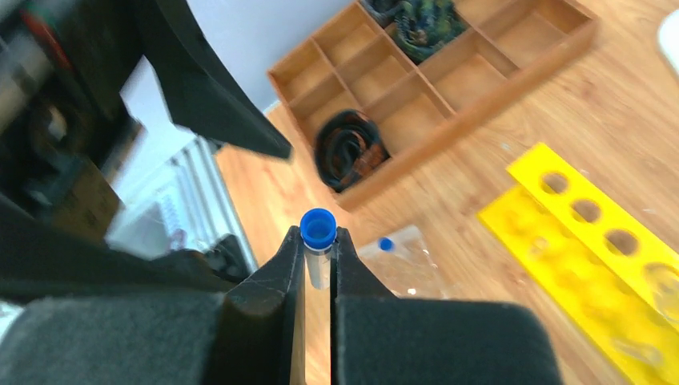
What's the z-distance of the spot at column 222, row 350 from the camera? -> I'd say 37 mm.
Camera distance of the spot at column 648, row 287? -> 244 mm from the camera.
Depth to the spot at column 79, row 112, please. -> I'd estimate 148 mm.
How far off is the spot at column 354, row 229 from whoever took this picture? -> I'd estimate 449 mm.
